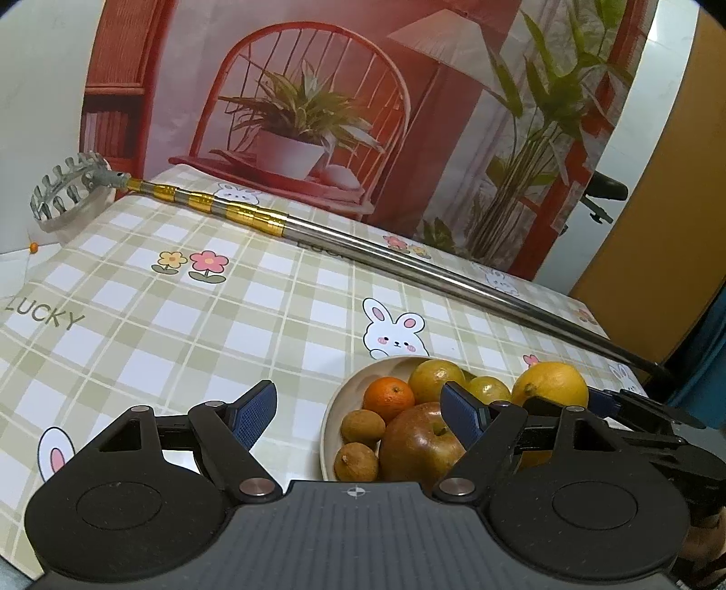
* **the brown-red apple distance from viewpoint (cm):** 18.7
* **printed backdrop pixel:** column 340, row 91
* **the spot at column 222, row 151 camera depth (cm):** 62.2
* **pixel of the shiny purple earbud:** Shiny purple earbud not found.
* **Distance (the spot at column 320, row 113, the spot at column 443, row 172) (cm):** 29.4
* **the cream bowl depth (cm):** 21.5
